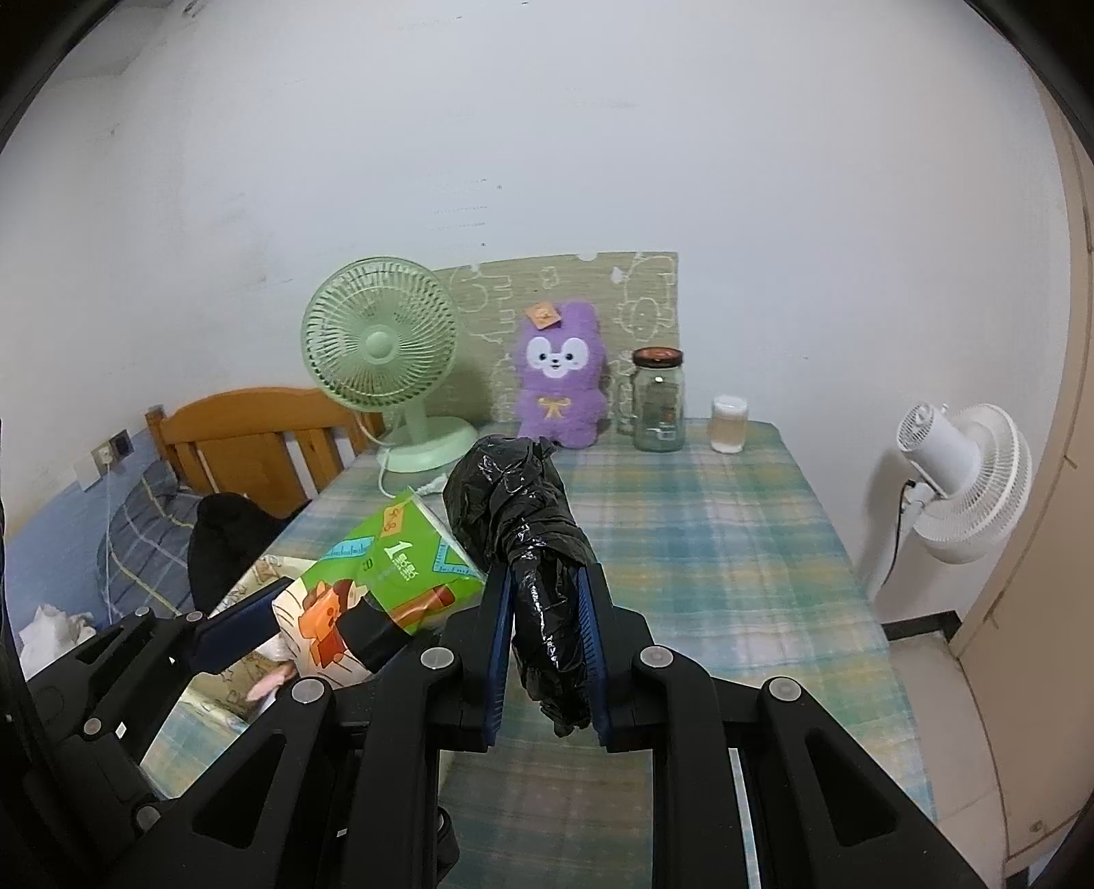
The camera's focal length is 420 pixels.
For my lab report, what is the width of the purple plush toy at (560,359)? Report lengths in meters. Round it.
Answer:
Around 0.12 meters, I'd say.
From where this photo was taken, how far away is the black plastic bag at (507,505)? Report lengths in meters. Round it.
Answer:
The depth is 0.12 meters.
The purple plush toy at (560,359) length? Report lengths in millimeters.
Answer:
214 millimeters, roughly.
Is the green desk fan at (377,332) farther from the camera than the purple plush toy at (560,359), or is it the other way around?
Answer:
It's the purple plush toy.
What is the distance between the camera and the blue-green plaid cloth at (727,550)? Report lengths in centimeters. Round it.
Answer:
Depth: 40 centimeters.
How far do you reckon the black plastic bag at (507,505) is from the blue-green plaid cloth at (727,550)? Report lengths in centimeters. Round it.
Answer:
My estimate is 35 centimeters.
